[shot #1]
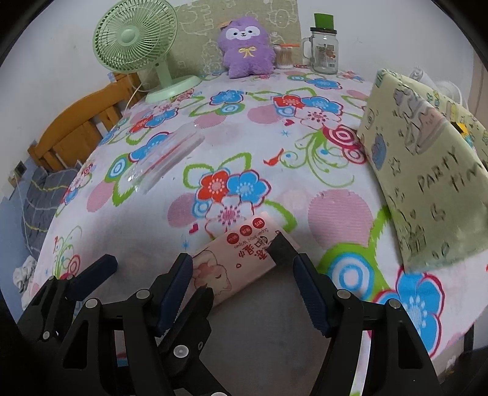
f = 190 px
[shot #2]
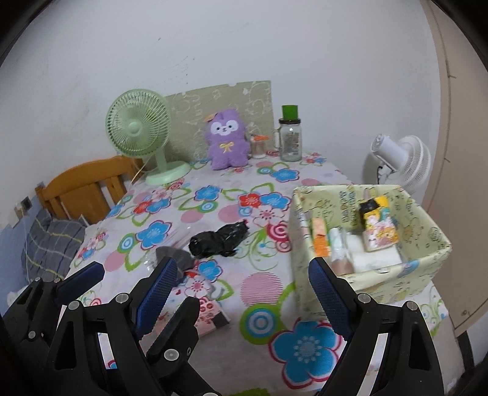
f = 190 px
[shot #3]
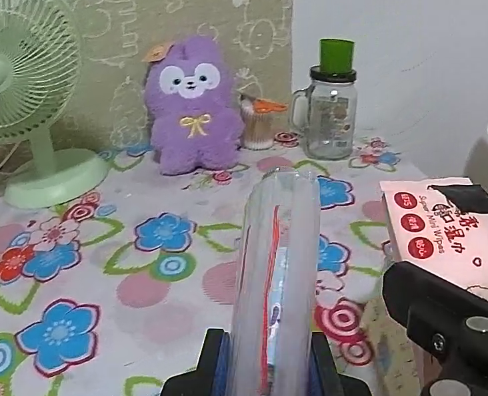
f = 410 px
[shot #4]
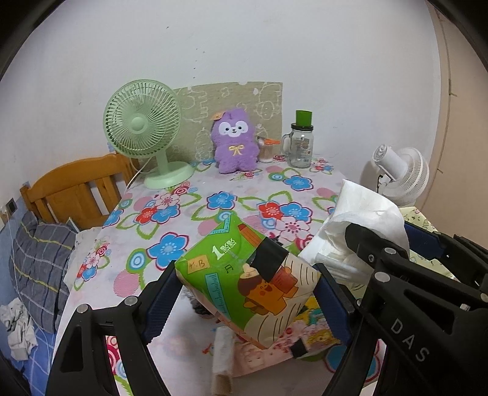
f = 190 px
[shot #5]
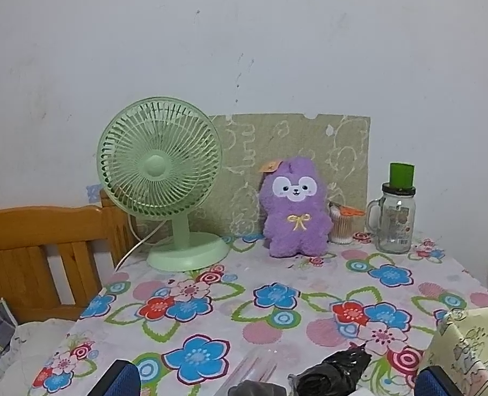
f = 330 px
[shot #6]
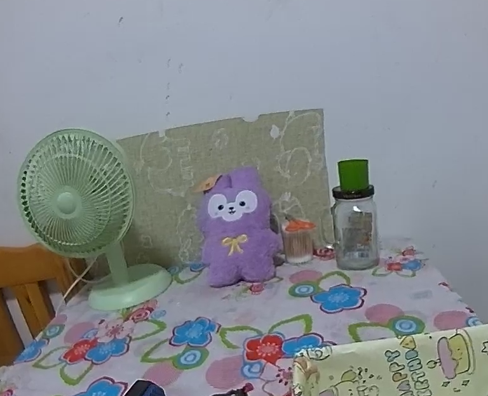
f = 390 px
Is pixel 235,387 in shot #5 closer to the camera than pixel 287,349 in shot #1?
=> no
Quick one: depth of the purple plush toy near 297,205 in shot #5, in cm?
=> ~65.3 cm
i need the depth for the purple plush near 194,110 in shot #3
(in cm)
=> ~58.9 cm
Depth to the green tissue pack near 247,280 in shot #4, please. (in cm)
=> ~9.5 cm
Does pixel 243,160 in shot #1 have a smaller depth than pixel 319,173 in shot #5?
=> yes
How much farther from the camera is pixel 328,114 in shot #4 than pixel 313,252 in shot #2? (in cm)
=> 45.8 cm
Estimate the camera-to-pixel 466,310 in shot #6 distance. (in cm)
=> ~45.7 cm
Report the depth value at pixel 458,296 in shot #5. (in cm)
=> ~45.2 cm
